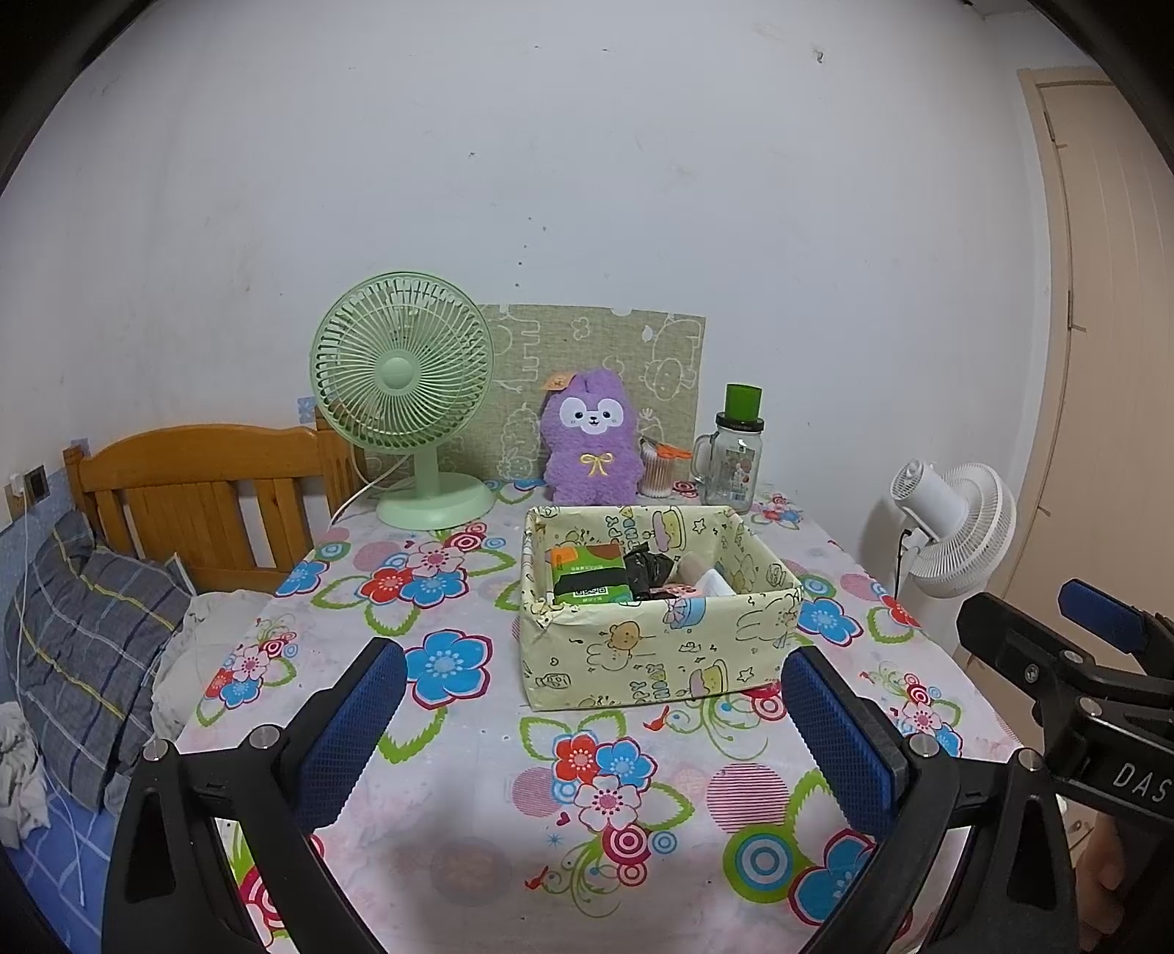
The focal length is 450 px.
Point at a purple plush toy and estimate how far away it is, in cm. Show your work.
Position in the image: (591, 439)
Opposite edges: (544, 443), (636, 434)
Size in pixels = sqrt((636 - 544)^2 + (443 - 434)^2) = 92 px
Actual size ≈ 13.3 cm
Depth = focal length * actual size / size in pixels = 450 * 13.3 / 92 = 65.1 cm
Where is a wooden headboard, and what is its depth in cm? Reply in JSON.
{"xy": [206, 498], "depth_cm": 65.4}
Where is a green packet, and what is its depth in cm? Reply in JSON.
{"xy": [588, 575], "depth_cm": 31.8}
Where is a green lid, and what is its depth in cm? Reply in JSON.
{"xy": [742, 403], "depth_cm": 60.2}
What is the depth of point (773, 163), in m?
0.560
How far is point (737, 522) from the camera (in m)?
0.403
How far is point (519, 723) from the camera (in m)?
0.300
